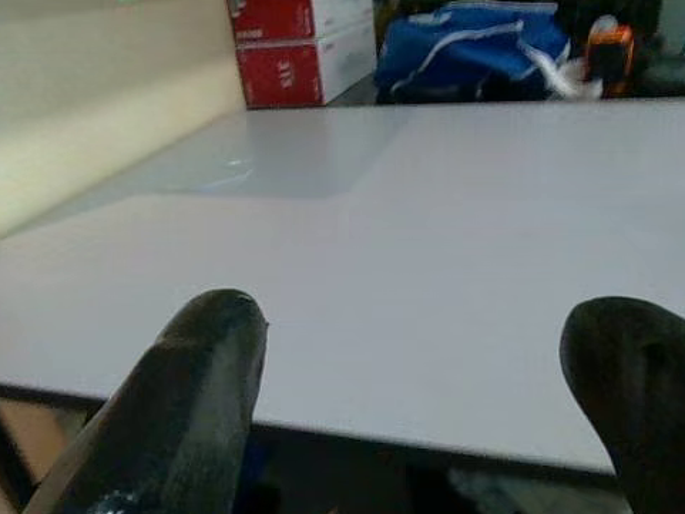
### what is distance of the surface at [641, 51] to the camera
85.3 cm

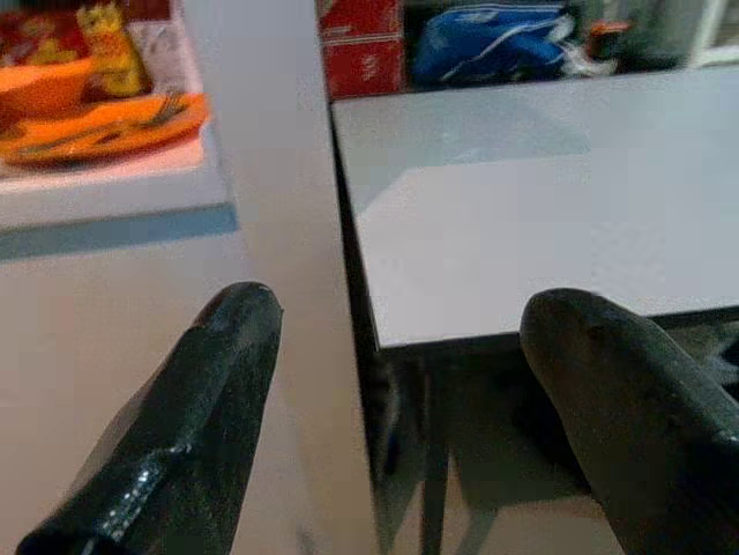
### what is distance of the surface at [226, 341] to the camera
7.4 cm

